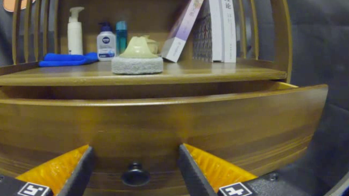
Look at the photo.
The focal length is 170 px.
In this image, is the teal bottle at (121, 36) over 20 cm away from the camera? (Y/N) Y
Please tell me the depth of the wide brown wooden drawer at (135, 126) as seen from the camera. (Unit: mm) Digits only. 140
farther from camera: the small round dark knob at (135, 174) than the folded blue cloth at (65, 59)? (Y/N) N
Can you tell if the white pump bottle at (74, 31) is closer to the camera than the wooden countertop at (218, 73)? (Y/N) N
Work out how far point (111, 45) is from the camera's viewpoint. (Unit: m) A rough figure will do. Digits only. 0.47
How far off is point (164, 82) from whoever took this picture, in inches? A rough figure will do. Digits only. 9
